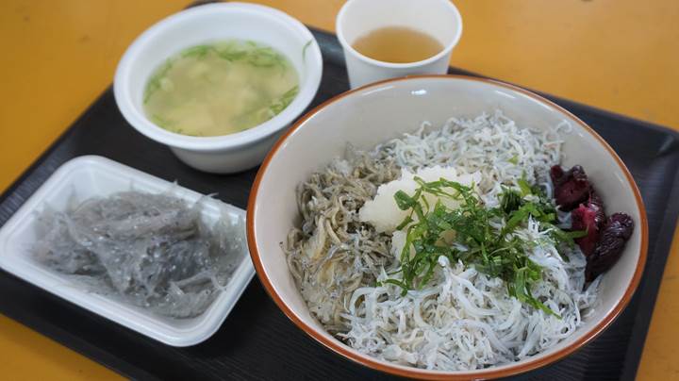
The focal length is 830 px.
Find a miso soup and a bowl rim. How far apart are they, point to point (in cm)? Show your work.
Miso soup: pixel (221, 89), depth: about 49.0 cm
Bowl rim: pixel (450, 374), depth: about 32.0 cm
Offset across the image: about 17.2 cm
Depth offset = 49.0 - 32.0 = 17.0 cm
Distance = sqrt(offset across the image^2 + depth offset^2) = sqrt(17.2^2 + 17.0^2) = 24.2 cm
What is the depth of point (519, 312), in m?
0.35
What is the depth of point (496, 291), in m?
0.36
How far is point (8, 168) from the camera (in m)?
0.50
